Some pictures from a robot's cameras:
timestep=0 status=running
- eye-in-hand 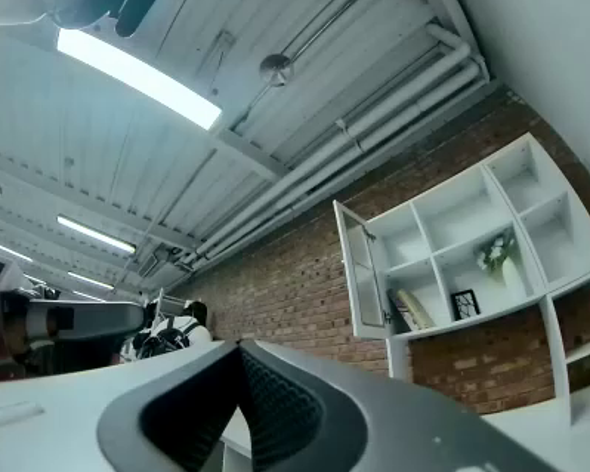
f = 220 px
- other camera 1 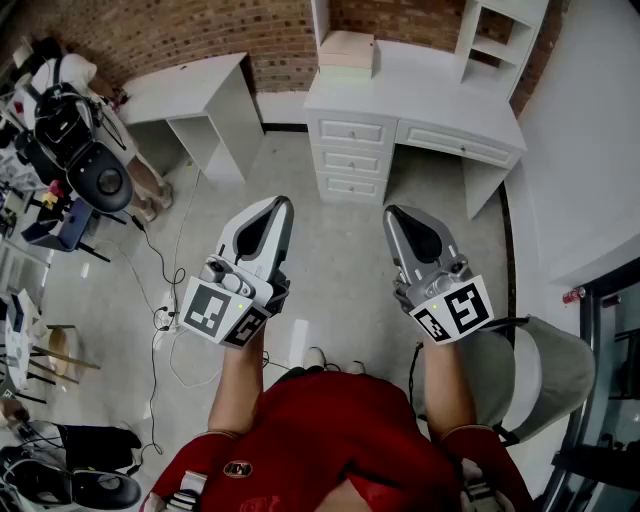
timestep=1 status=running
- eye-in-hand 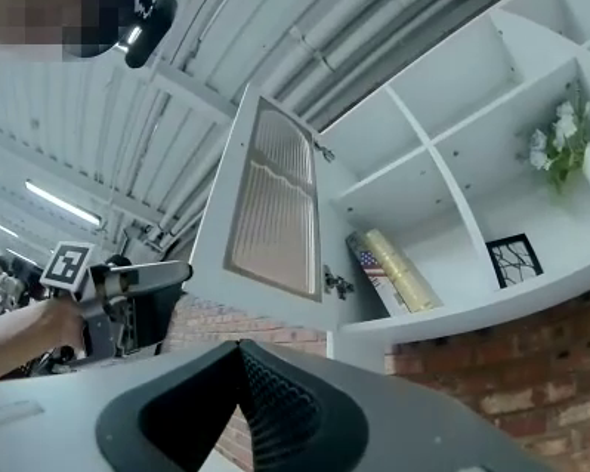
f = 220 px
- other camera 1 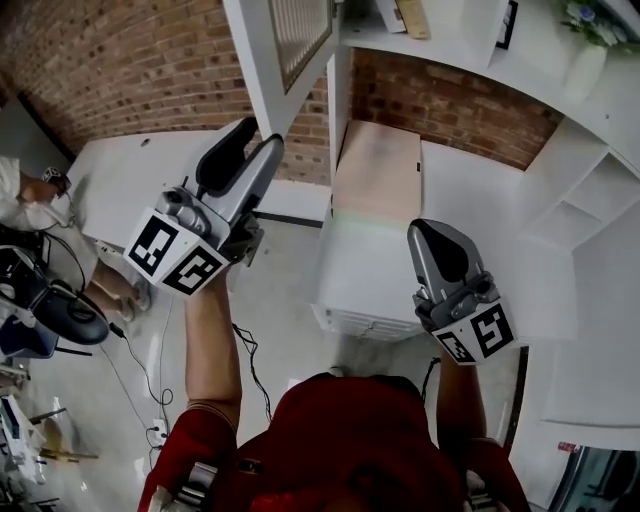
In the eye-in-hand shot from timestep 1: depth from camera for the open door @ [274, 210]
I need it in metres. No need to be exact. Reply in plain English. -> It's about 0.4 m away.
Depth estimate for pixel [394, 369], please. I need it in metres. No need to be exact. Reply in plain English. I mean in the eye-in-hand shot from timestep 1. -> Looks like 0.6 m.
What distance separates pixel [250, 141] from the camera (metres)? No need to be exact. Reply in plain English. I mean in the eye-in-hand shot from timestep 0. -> Looks like 1.9 m.
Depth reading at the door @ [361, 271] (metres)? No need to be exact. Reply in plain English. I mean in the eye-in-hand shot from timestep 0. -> Estimated at 1.0 m.
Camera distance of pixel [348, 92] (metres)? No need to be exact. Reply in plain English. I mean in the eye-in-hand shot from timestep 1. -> It's roughly 1.2 m from the lens.
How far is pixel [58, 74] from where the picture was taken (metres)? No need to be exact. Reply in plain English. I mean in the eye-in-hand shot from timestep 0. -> About 0.9 m.
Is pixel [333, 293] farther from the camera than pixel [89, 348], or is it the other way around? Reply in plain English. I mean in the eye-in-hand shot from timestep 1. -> That would be pixel [333, 293].
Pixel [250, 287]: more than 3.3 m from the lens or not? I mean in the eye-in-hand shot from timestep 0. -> No.
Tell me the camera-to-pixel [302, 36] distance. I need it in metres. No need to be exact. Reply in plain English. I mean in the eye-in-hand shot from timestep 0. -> Pixel [302, 36] sits about 1.2 m away.
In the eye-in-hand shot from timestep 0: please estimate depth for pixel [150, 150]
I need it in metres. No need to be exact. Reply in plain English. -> The depth is 1.8 m.
